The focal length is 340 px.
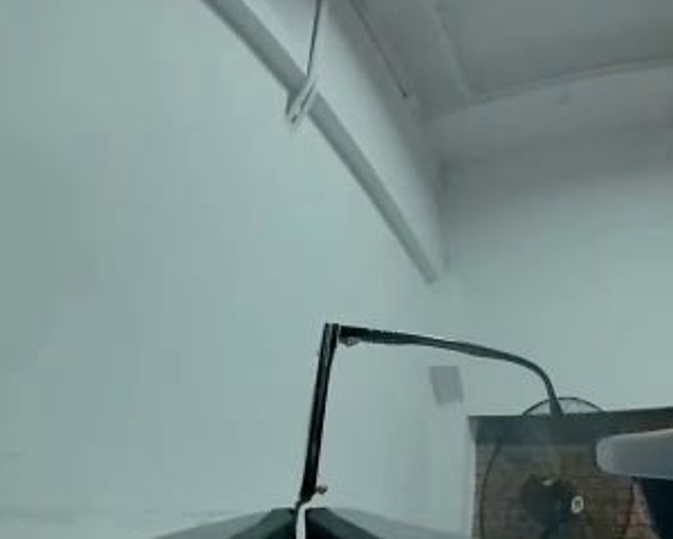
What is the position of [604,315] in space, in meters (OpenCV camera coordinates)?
(1.341, 0.168, 1.485)

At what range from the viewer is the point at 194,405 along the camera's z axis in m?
0.483

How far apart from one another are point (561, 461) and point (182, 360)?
6.064 ft

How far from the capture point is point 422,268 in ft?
5.876

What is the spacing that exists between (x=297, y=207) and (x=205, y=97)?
342 mm

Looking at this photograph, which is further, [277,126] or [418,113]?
[418,113]

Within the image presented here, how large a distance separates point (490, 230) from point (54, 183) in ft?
7.002

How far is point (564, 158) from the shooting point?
2.049m

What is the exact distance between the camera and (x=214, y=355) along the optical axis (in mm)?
545

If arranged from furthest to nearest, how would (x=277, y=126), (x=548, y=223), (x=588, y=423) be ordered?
(x=548, y=223), (x=588, y=423), (x=277, y=126)

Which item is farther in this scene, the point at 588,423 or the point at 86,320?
the point at 588,423

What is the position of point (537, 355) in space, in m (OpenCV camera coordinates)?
(1.014, 0.392, 1.556)

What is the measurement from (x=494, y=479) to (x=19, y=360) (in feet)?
6.566

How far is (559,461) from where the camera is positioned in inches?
55.00

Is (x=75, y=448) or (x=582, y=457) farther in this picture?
(x=582, y=457)

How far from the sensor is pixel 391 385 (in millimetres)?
1198

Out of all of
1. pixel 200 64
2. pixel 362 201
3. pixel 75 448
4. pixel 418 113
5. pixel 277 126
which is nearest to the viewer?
pixel 75 448

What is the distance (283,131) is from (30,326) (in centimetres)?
76.8

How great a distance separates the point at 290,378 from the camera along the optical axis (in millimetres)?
710

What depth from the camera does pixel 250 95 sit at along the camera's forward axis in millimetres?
807

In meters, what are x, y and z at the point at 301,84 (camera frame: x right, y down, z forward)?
(-0.091, -0.551, 0.974)

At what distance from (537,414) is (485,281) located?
768mm

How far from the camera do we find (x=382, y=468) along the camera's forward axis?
1.018 metres
